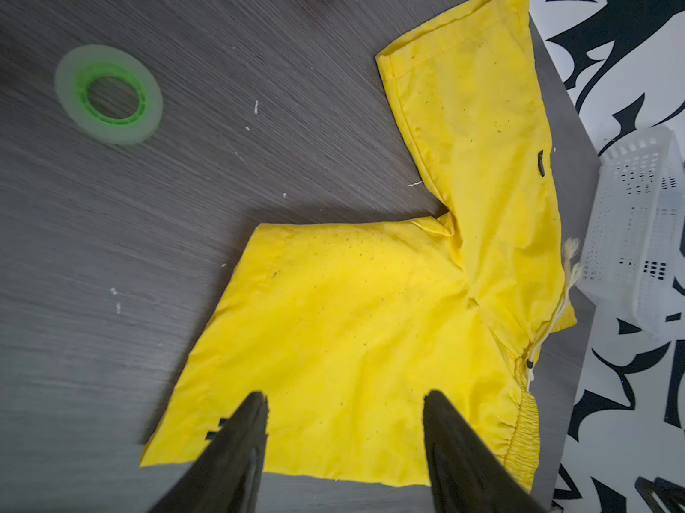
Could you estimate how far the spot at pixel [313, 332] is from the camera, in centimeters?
26.2 cm.
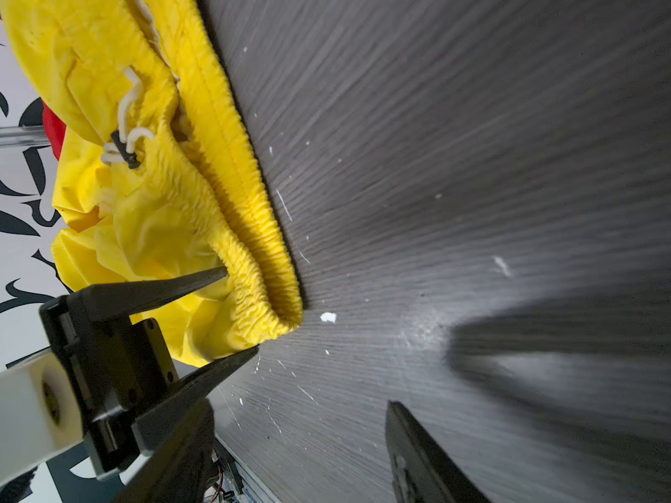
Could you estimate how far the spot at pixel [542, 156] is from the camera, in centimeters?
6.8 cm.
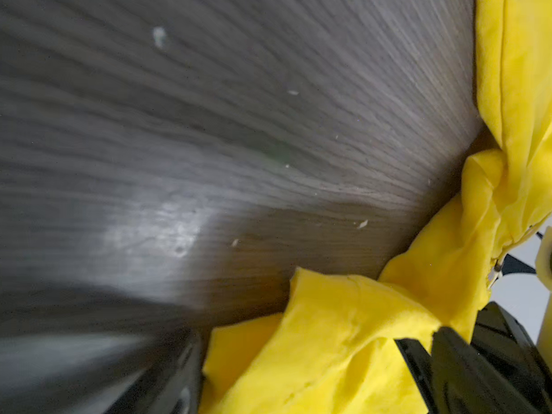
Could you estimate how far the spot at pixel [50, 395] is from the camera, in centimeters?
8.5 cm.
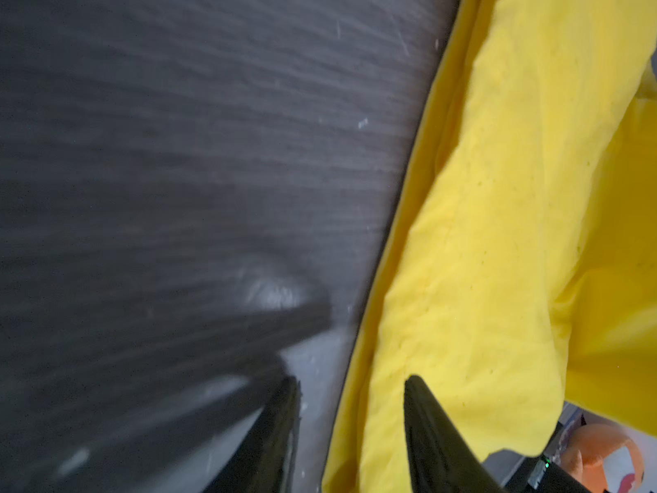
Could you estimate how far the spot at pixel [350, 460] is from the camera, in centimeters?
12.6 cm.
